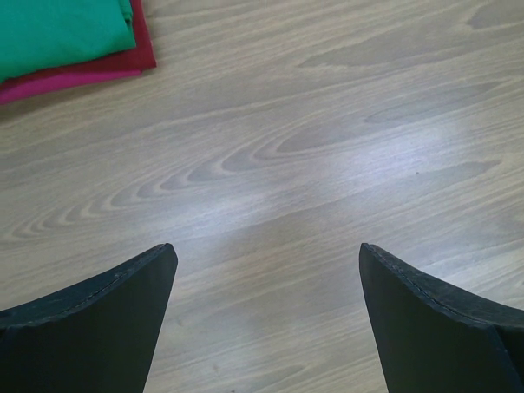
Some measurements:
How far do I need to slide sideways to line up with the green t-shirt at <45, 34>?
17.2 centimetres left or so.

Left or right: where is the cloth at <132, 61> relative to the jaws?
Going by the photo, left.

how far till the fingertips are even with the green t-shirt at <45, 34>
18.5 centimetres.

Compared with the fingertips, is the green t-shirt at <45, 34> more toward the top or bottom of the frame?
The green t-shirt at <45, 34> is closer to the top edge than the fingertips.

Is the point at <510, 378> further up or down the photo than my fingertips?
The point at <510, 378> is further down in the photo.

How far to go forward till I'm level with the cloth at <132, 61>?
22.3 centimetres or so.

